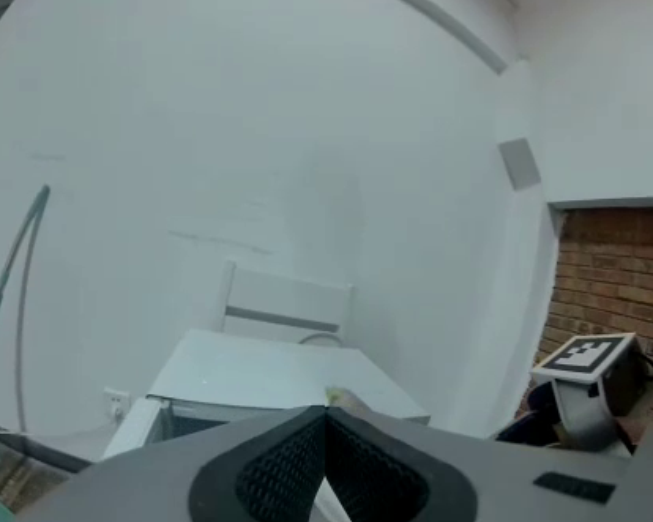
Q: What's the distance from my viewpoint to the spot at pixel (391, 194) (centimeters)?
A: 73 centimeters
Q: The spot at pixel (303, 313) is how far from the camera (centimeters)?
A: 61 centimeters
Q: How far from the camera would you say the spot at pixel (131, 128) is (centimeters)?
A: 49 centimeters
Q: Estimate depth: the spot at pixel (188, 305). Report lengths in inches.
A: 21 inches
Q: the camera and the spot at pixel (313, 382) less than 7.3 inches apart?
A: nope
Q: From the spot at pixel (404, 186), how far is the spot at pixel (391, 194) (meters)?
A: 0.06 meters
